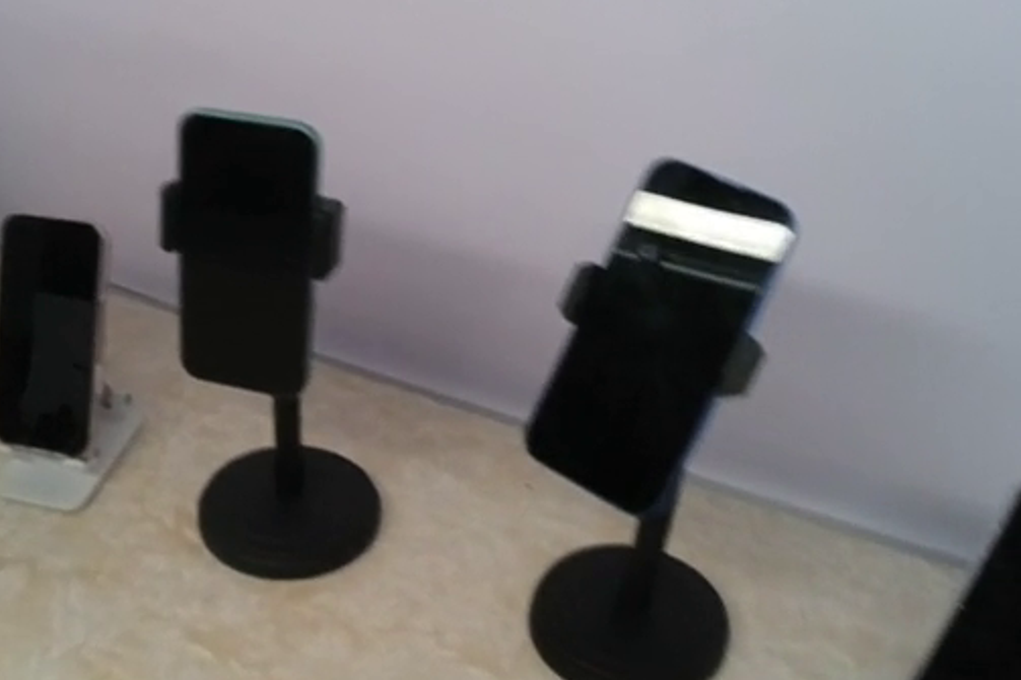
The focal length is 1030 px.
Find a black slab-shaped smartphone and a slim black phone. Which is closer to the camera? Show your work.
Black slab-shaped smartphone: pixel (246, 165), depth ~ 47.8 cm
Slim black phone: pixel (703, 242), depth ~ 42.2 cm
Comparison: 42.2 < 47.8
Answer: slim black phone
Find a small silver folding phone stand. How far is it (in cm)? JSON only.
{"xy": [43, 480], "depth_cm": 65.3}
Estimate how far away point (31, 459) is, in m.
0.664
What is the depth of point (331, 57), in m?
0.717
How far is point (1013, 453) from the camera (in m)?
0.589
